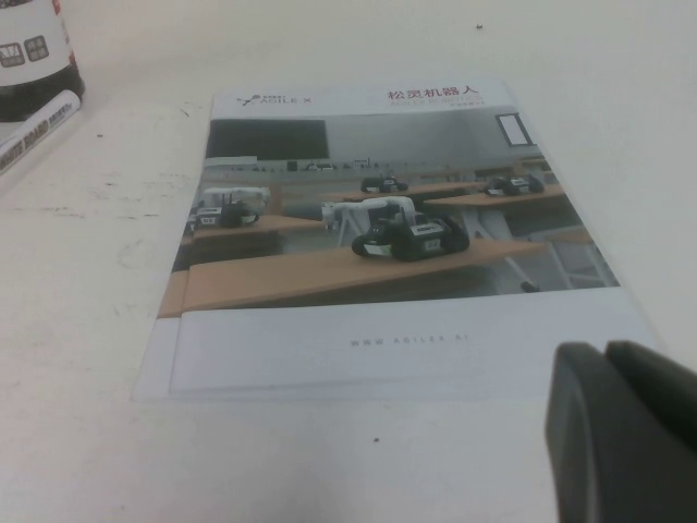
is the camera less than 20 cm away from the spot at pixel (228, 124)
No.
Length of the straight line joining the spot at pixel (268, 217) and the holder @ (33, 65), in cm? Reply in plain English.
A string stretched from the spot at pixel (268, 217) to the holder @ (33, 65) would measure 22 cm.
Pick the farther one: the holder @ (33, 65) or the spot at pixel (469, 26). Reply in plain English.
From the camera's viewpoint, the farther of the holder @ (33, 65) and the spot at pixel (469, 26) is the spot at pixel (469, 26).
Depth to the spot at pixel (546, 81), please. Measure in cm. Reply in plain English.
The camera's distance to the spot at pixel (546, 81) comes out to 49 cm.
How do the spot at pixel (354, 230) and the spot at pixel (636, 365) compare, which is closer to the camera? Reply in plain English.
The nearer to the camera, of the spot at pixel (354, 230) and the spot at pixel (636, 365), is the spot at pixel (636, 365).
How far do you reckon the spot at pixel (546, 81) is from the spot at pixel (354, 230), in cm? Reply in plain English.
In the real scene, the spot at pixel (546, 81) and the spot at pixel (354, 230) are separated by 23 cm, point to point.
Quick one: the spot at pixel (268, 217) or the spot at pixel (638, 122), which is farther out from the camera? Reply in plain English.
Of the spot at pixel (638, 122) and the spot at pixel (268, 217), the one with the larger depth is the spot at pixel (638, 122).
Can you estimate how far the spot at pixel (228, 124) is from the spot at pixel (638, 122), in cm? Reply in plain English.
The distance of the spot at pixel (638, 122) from the spot at pixel (228, 124) is about 28 cm.
